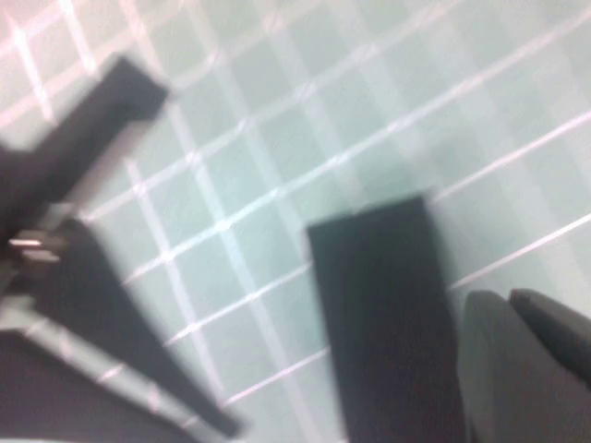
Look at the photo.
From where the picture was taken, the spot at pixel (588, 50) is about 33 cm away.
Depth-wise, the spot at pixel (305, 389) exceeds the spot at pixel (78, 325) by 19 cm.
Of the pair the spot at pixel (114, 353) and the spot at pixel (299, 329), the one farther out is the spot at pixel (299, 329).
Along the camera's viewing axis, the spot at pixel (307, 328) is 35 cm out.
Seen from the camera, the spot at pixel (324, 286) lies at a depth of 34 cm.
